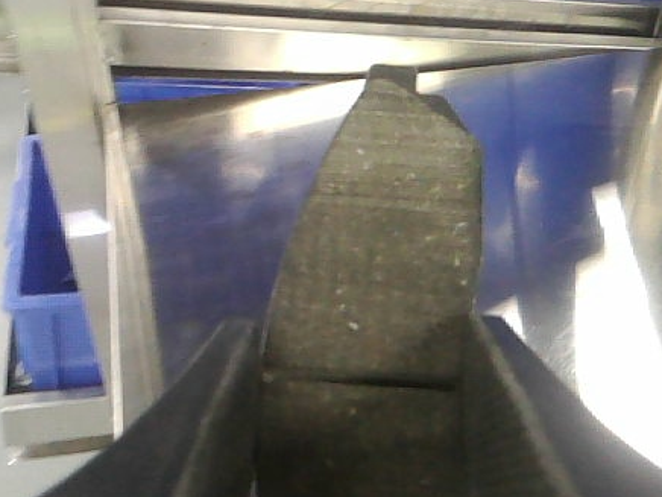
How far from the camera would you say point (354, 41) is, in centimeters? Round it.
66 centimeters
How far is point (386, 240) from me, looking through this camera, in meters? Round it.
0.13 meters
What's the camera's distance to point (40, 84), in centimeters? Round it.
60 centimeters
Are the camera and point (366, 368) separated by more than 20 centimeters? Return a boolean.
false
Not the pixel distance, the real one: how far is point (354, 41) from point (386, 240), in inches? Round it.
22 inches
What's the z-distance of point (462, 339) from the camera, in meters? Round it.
0.12 meters
